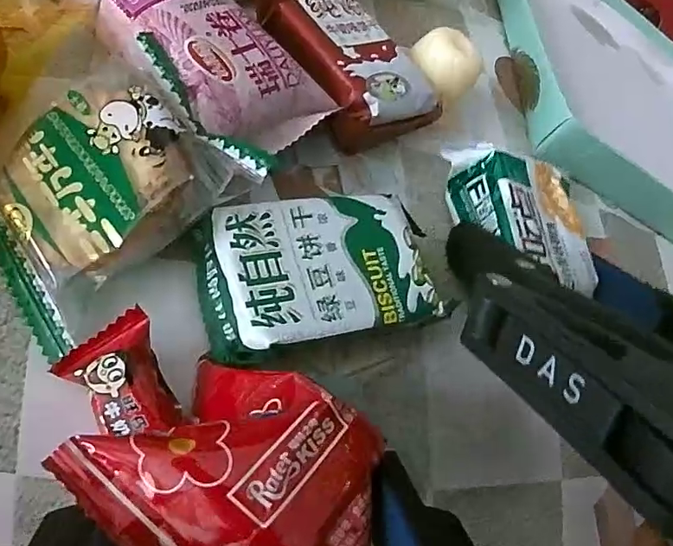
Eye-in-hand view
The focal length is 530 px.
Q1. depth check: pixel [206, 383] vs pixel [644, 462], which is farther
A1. pixel [206, 383]

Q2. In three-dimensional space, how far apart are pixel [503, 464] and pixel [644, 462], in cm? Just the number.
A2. 9.0

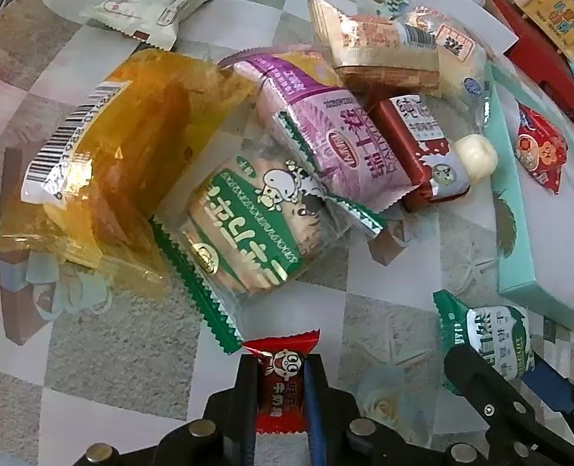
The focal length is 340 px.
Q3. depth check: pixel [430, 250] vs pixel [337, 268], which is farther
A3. pixel [430, 250]

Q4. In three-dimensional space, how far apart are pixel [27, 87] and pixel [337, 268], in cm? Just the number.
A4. 19.0

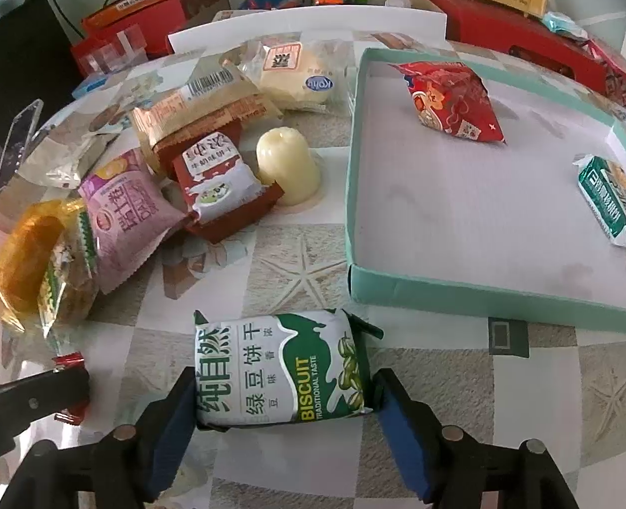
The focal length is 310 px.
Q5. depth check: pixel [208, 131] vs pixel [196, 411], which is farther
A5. pixel [208, 131]

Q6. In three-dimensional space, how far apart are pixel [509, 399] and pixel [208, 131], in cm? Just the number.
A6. 23.3

